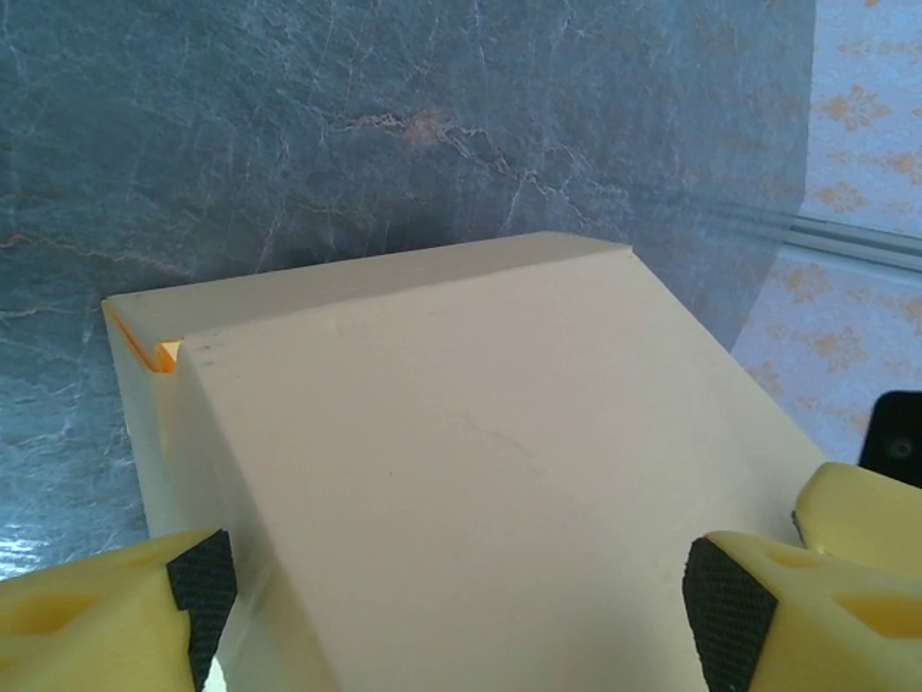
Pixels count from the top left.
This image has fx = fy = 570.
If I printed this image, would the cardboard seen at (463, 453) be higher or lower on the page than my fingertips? higher
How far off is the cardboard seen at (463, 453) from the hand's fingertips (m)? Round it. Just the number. 0.03
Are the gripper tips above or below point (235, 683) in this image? above
